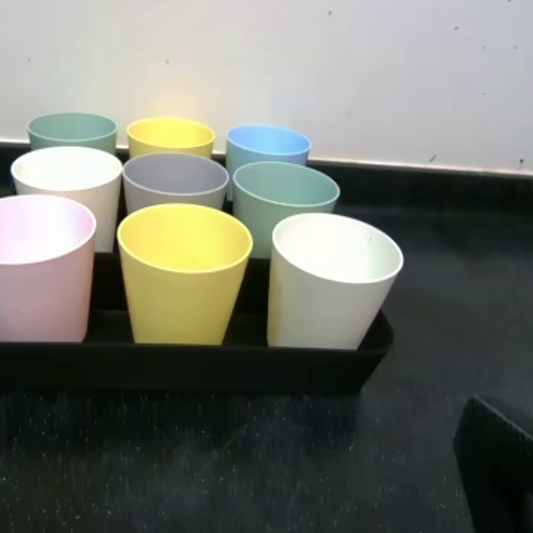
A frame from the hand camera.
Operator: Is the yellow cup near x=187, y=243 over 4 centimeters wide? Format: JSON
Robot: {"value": true}
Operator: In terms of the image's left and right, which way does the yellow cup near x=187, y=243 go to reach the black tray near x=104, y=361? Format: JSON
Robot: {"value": "left"}
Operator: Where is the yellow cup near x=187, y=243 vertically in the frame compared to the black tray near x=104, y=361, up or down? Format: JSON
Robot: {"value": "up"}
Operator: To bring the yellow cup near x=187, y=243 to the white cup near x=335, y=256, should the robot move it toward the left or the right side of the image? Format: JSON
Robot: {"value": "right"}
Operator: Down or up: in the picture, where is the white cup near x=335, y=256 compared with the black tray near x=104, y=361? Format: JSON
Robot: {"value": "up"}
